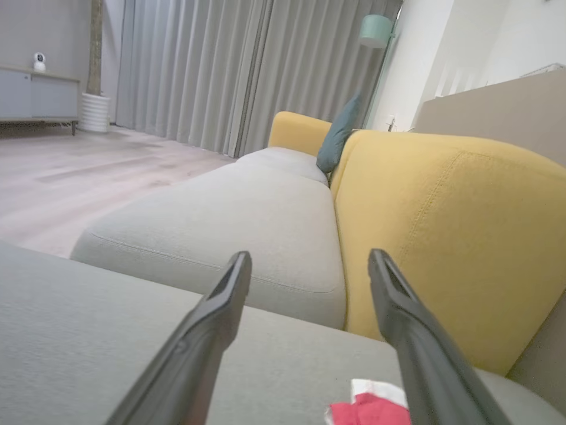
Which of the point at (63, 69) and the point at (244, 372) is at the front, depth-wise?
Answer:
The point at (244, 372).
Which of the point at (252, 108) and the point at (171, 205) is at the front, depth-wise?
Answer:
The point at (171, 205).
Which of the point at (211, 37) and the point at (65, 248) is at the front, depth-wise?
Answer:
The point at (65, 248).
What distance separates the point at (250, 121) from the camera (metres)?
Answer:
3.62 meters.
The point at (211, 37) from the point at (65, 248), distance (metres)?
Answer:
3.15 meters.
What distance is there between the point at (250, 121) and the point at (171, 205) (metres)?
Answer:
3.10 meters.
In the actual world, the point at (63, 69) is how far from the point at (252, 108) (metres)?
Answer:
1.84 meters.
